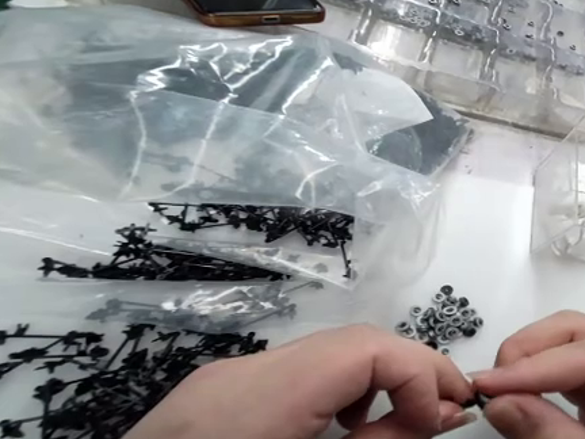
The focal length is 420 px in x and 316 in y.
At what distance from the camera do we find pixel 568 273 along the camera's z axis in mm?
254

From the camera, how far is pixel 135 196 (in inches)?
11.43

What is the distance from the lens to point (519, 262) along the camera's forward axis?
0.263 meters

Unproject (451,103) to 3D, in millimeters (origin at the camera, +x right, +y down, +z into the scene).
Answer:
(124, -131, 337)

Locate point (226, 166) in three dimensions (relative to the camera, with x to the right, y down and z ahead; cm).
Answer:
(-3.6, -4.3, 30.0)

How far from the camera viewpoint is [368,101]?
0.274m

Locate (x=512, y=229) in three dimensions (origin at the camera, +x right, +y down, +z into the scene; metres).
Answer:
(0.151, 0.010, 0.278)

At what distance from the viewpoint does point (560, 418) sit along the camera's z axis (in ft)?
0.403

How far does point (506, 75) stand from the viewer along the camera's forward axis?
380 mm

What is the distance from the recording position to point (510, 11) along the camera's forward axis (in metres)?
0.404

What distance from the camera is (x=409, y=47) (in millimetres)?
369

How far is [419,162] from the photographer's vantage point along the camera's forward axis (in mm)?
251
